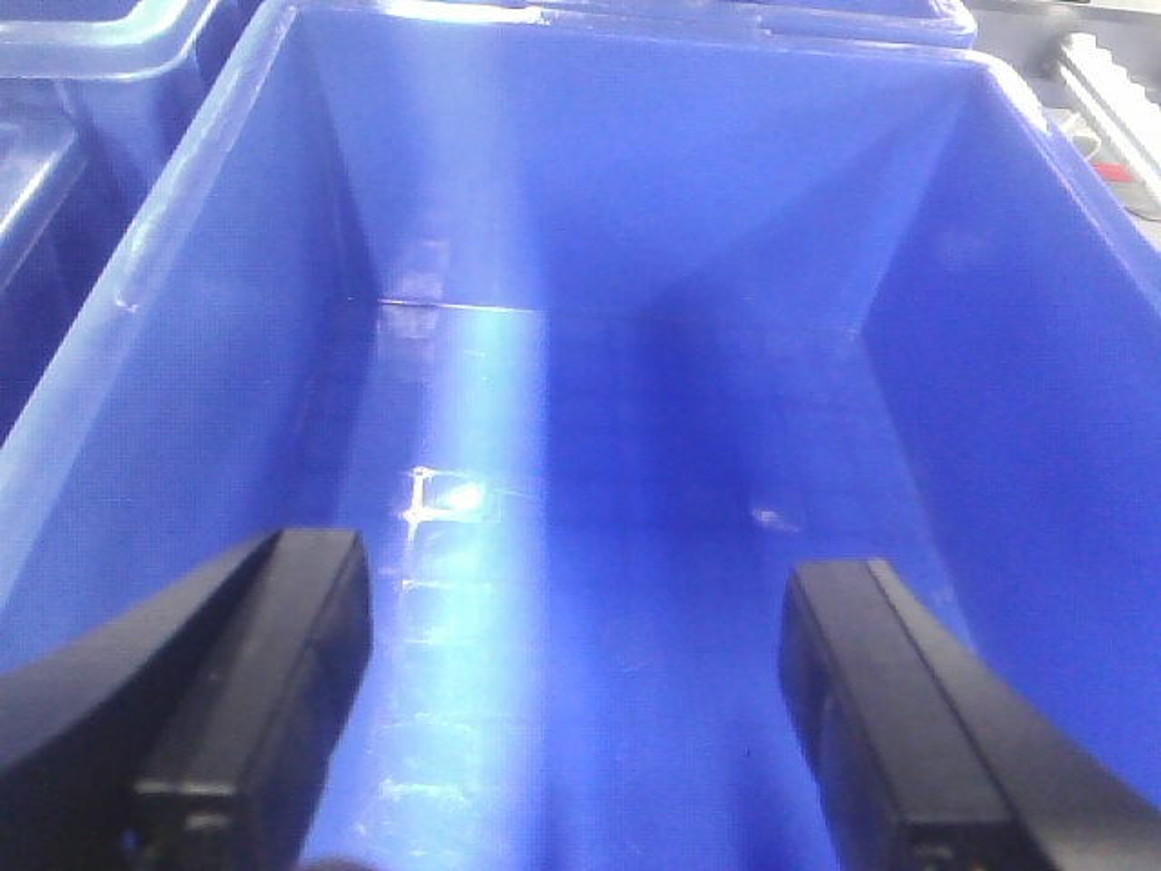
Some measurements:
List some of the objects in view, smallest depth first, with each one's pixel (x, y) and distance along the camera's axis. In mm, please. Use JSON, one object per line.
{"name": "blue plastic bin", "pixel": [97, 98], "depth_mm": 335}
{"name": "blue plastic bin", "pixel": [594, 331], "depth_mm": 516}

